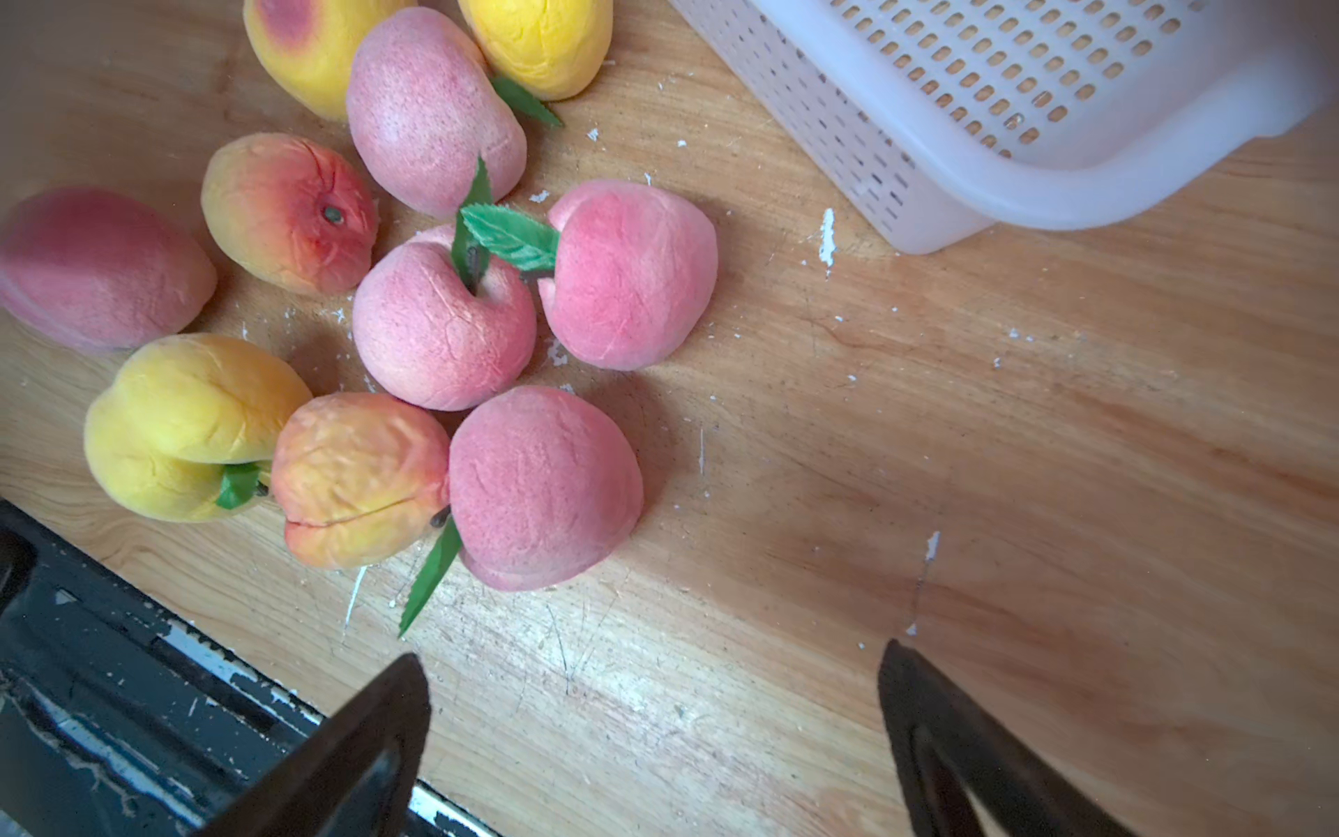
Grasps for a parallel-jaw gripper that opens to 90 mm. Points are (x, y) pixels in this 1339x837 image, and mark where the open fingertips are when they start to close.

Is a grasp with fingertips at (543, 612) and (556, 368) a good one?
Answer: Yes

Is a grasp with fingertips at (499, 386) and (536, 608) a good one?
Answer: Yes

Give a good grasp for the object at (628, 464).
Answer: [[534, 613], [561, 369]]

